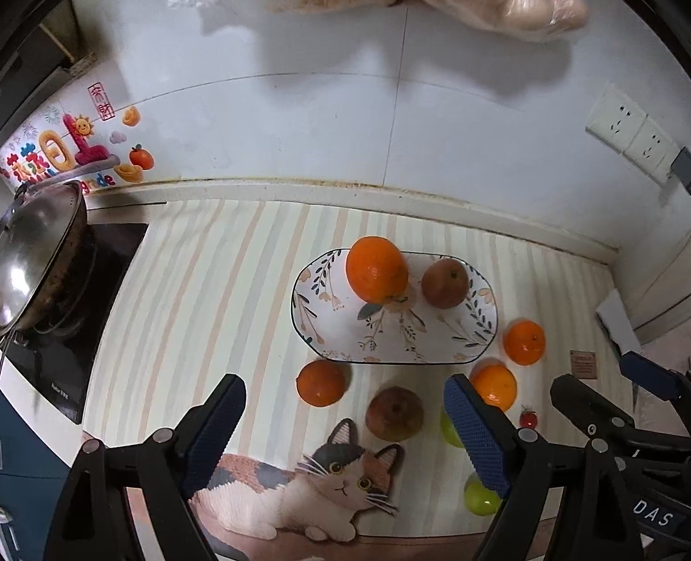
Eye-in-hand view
Input: Range to point x=335, y=410?
Output: 31.6 cm
Input: From where the camera sits, does point x=393, y=536 lie nearer than point x=519, y=372? (yes/no)
Output: yes
Input: So how far away from us is point x=374, y=81 in this picture?
Output: 27.7 cm
Input: Depth estimate for point x=375, y=212, please.
Output: 46.6 cm
Input: depth from camera for point x=426, y=131
Output: 33.0 cm
Input: Point x=266, y=315 — depth?
Output: 37.4 cm
